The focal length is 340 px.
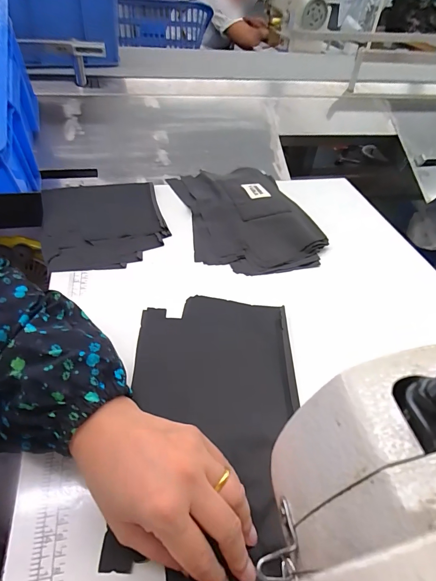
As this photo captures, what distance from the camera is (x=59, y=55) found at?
0.800 meters

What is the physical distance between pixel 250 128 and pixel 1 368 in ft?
2.700

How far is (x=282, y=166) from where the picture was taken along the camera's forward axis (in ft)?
2.792

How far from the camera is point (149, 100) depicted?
0.858 m

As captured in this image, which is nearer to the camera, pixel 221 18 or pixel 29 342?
pixel 29 342

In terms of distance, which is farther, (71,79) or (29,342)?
(71,79)

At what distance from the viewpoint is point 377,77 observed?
100.9 centimetres

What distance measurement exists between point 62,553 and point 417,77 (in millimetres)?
1331

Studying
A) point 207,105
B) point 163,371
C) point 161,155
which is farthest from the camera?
point 207,105

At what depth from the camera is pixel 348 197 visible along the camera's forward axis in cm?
68.1

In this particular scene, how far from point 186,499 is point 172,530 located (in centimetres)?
1.9

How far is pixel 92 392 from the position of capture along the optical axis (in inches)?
9.82

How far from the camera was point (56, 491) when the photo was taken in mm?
256

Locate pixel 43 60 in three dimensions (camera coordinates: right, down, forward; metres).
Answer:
(-0.409, -0.535, 0.813)

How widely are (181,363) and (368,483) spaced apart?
0.969ft

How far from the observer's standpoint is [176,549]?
19.8 centimetres

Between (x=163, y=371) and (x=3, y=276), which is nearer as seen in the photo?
(x=3, y=276)

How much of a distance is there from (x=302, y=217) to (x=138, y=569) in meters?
0.488

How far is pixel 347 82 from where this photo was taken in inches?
38.91

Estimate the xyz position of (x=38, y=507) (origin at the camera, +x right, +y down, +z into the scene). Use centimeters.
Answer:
(-13.9, 16.8, 24.7)

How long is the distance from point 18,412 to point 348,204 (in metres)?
0.645

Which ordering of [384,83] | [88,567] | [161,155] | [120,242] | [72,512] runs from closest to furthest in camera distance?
[88,567] → [72,512] → [120,242] → [161,155] → [384,83]

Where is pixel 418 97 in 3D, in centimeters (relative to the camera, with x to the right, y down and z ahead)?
(58.7, -56.5, 106.4)
